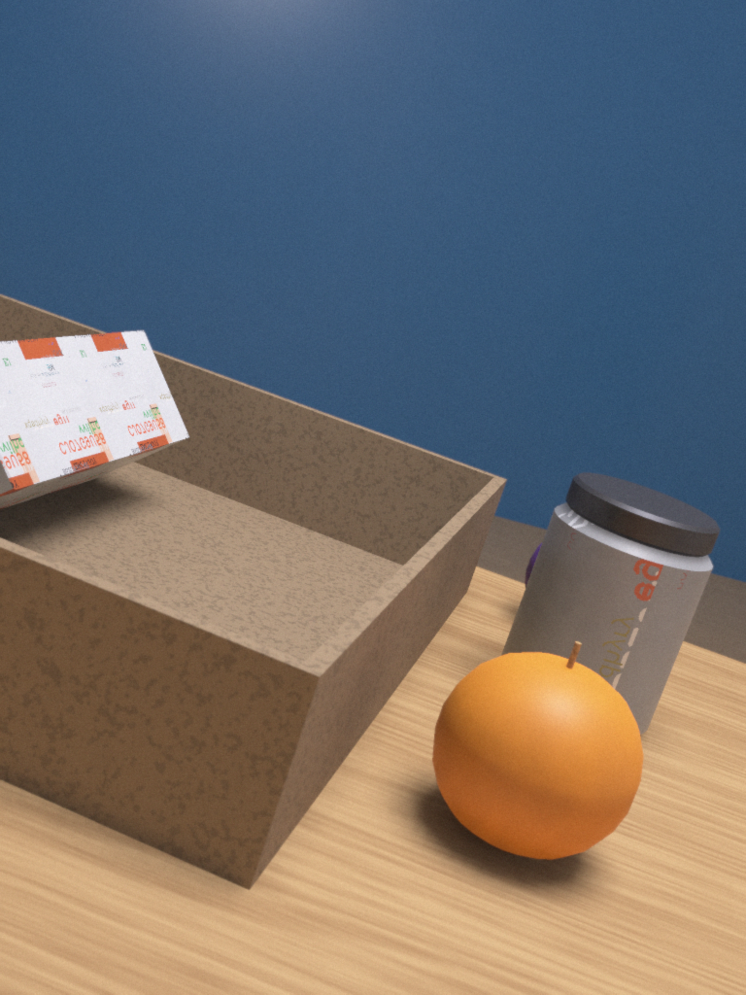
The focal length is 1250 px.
In terms of depth, which comes first from the camera: the jar at 617,585 or point 211,59?

jar at 617,585

For this image, determine the depth of point 130,332. Use centimeters. Round it.

70

So which is further, point 461,19 or point 148,659?

point 461,19

Depth check: is point 249,130 in front of point 317,565 from the camera's point of view? (yes/no)

No

What distance is point 469,295 from the camera at? Use centimeters. Round it.

376

